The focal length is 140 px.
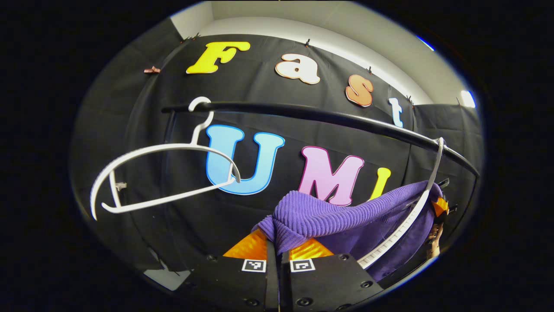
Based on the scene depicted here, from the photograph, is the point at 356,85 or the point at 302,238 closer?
the point at 302,238

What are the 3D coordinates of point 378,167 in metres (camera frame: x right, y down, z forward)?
(0.584, 0.055, 0.643)

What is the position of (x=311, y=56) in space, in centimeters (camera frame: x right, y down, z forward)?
(20.1, -68.4, 57.8)

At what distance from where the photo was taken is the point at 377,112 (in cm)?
63.5

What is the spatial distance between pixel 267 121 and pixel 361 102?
1.813 ft

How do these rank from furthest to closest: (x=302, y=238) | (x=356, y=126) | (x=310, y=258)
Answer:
(x=356, y=126) > (x=302, y=238) > (x=310, y=258)

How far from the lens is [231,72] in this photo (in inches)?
20.46

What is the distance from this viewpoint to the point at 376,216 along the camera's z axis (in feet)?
0.34

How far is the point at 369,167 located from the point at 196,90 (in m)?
0.99

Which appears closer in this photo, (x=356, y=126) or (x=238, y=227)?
(x=356, y=126)

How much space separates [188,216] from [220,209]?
0.21 metres

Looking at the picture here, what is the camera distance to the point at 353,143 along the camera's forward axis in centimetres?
61.3

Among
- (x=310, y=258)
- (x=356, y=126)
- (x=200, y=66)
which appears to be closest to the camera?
(x=310, y=258)

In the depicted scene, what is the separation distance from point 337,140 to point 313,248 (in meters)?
0.60

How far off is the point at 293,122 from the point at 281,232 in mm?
538

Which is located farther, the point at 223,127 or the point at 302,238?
the point at 223,127

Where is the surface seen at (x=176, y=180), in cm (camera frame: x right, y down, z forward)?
(-47.6, 11.1, 52.6)

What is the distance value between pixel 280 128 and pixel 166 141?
1.427 feet

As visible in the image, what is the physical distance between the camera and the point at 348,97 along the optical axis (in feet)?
2.00

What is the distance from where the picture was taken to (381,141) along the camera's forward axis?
2.087 ft

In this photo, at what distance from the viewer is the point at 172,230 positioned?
1.786 ft

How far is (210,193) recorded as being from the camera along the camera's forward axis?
1.795 feet

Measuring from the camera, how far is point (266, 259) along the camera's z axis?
2.83 inches
